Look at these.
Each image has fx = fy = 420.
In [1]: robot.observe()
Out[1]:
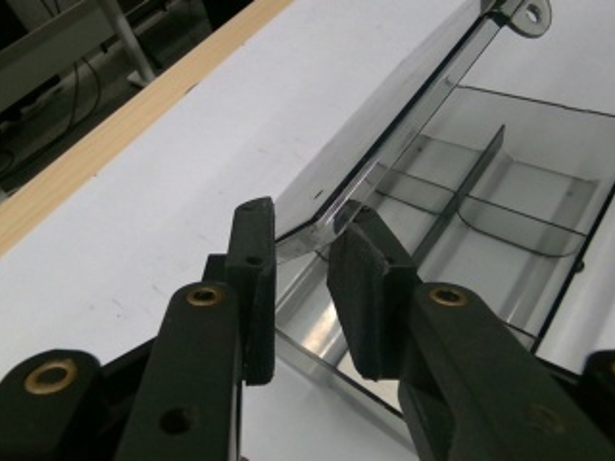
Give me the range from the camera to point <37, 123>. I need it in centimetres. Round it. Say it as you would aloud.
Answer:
One hundred sixty-five centimetres
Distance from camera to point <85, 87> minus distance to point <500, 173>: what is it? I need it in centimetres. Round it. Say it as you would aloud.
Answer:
One hundred fifty centimetres
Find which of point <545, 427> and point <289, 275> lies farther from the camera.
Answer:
Point <289, 275>
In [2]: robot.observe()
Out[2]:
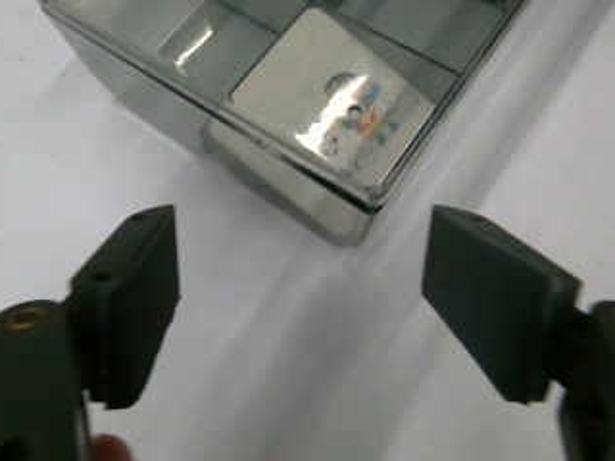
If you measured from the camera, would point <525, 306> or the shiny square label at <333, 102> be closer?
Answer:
Point <525, 306>
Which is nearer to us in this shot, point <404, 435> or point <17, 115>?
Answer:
Point <404, 435>
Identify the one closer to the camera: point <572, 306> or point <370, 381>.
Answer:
Point <572, 306>
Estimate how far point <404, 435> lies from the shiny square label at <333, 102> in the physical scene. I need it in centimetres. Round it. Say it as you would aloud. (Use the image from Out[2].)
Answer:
Eleven centimetres
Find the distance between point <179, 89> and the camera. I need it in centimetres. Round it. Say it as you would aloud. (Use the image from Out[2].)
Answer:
Eleven centimetres
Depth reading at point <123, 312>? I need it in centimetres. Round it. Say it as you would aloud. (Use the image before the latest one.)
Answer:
Twenty-five centimetres
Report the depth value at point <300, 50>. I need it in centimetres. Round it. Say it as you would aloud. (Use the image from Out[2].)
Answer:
Fourteen centimetres
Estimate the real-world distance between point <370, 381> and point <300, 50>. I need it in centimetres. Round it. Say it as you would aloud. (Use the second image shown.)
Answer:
Eleven centimetres
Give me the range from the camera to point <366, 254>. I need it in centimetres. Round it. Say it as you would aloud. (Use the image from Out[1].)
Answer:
Nine centimetres
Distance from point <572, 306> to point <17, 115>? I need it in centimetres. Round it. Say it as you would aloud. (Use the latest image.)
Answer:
Twenty centimetres
